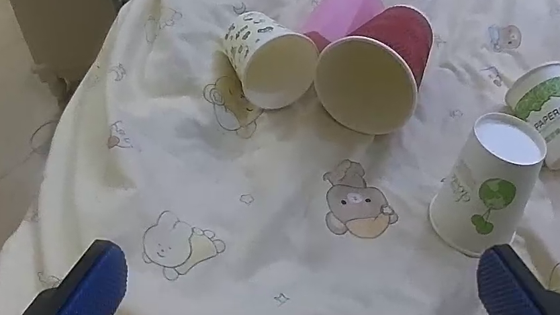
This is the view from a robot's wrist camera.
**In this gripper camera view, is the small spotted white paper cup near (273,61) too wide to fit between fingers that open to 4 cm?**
yes

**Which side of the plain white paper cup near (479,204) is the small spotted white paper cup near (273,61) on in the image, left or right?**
left

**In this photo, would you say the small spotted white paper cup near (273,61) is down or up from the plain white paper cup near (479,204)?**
up

